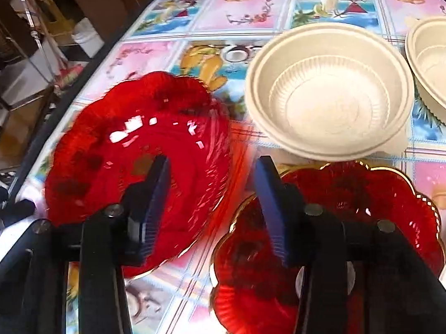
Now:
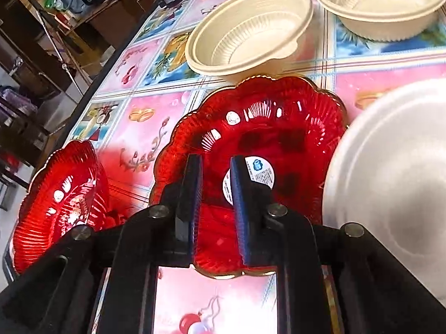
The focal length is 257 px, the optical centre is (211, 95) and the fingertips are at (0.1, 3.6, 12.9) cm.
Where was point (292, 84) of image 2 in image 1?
[390, 180]
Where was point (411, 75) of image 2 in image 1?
out of view
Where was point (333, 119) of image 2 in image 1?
[429, 227]
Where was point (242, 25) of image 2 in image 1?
[302, 63]
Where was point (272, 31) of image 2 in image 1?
[339, 80]
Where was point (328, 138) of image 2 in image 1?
[423, 243]
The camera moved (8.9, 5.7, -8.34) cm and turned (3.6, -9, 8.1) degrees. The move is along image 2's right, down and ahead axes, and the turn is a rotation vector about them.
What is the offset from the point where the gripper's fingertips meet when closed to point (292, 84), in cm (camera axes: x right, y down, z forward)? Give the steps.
Match in image 1: (390, 180)
Lens distortion: too large to triangulate
Depth by eye ≈ 19.9 cm
Right of the camera ≈ 6.5 cm
Down from the camera ≈ -0.9 cm
From the fingertips = (right, down, depth) - fingertips = (6.5, -0.9, 19.9) - (0.1, 3.6, 12.9) = (6.4, -4.5, 7.0) cm
Between the fingers? no
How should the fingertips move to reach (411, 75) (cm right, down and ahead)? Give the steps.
Match in image 1: out of view, so can't triangulate
Depth by eye ≈ 16.5 cm
Right of the camera ≈ 16.6 cm
Down from the camera ≈ -1.7 cm
From the fingertips = (right, down, depth) - fingertips = (16.6, -1.7, 16.5) - (0.1, 3.6, 12.9) = (16.5, -5.3, 3.6) cm
Between the fingers? no
